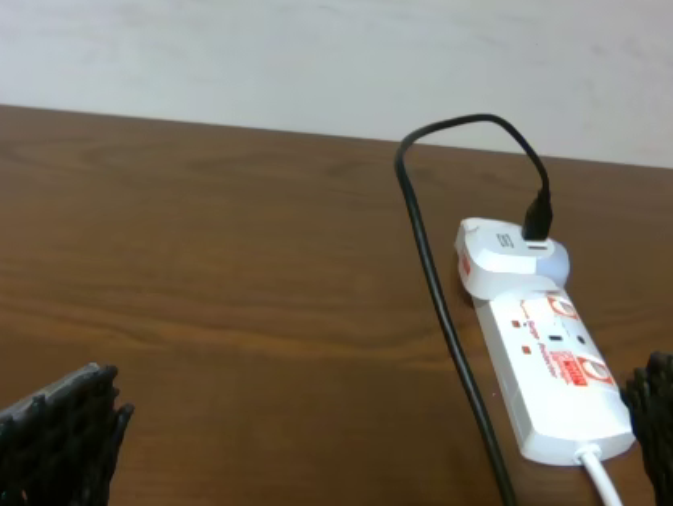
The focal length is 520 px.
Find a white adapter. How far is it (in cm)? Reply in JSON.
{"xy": [562, 397], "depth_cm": 27.3}
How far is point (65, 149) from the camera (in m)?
0.512
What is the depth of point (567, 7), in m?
0.544
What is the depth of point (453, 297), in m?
0.373
